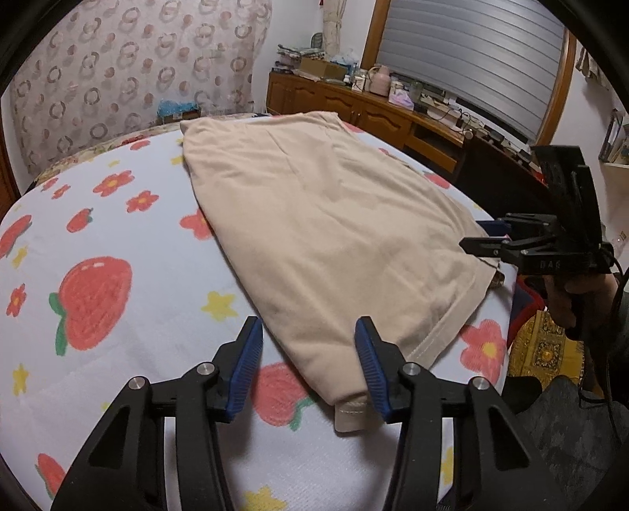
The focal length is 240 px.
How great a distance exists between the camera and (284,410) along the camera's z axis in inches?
4.06

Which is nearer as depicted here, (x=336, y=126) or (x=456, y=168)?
(x=336, y=126)

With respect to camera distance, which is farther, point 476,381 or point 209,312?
point 209,312

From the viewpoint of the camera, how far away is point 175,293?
13.1 centimetres

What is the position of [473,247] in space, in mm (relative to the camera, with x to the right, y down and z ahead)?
(136, -15, 167)

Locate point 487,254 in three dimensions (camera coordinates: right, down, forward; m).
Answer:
(0.146, -0.008, 0.158)

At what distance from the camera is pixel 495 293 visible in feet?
0.582

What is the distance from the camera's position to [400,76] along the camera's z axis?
1276 millimetres

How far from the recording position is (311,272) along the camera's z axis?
0.443 feet

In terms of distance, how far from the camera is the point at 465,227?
0.195 metres

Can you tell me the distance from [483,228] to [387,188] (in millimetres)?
112

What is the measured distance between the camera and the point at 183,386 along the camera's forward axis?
64 millimetres

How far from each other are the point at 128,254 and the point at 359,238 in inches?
6.48

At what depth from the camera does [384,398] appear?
0.068 metres

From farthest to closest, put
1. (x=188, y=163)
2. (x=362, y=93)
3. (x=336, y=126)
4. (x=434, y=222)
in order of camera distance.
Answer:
(x=362, y=93)
(x=336, y=126)
(x=188, y=163)
(x=434, y=222)

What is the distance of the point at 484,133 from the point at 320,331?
1.530 meters

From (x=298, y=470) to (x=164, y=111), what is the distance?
2053mm
